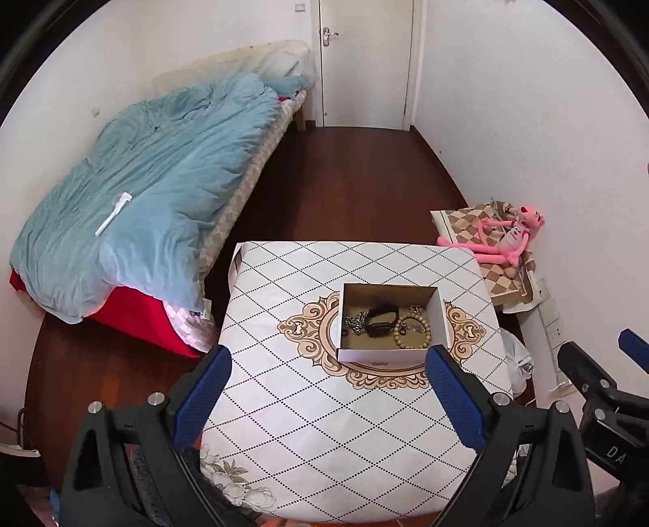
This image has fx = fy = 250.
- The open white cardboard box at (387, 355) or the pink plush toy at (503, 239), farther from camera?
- In this photo, of the open white cardboard box at (387, 355) and the pink plush toy at (503, 239), the more distant one is the pink plush toy.
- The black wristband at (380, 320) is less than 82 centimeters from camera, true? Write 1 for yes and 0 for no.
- 1
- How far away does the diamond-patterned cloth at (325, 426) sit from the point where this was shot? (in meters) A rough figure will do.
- Measured from the camera, the diamond-patterned cloth at (325, 426) is 0.35 meters away.
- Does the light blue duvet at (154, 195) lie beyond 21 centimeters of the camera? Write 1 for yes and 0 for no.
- 1
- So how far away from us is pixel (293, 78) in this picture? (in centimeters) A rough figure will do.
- In this image, the depth of pixel (293, 78) is roughly 147 centimeters.
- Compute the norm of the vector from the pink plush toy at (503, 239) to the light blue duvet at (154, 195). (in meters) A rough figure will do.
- Measured in 3D, the distance from the pink plush toy at (503, 239) to the light blue duvet at (154, 195) is 1.14 meters.
